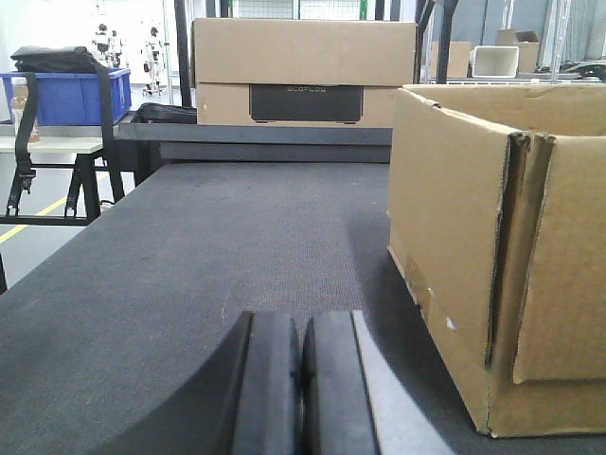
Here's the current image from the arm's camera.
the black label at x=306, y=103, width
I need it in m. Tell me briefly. The black label at x=306, y=103 is roughly 0.074 m across.
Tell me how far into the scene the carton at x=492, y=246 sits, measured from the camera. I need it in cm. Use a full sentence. Along the camera's viewing axis, the carton at x=492, y=246 is 26.4 cm out.
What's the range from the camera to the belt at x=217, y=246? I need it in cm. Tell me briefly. The belt at x=217, y=246 is at a depth of 59.3 cm.
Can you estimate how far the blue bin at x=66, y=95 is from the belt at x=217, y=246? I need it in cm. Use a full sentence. The distance of the belt at x=217, y=246 from the blue bin at x=66, y=95 is about 117.1 cm.
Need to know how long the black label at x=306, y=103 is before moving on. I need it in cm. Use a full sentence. Judging from the image, the black label at x=306, y=103 is about 24.2 cm long.
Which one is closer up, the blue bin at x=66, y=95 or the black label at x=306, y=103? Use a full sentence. Measured from the camera, the closer of the blue bin at x=66, y=95 and the black label at x=306, y=103 is the black label.
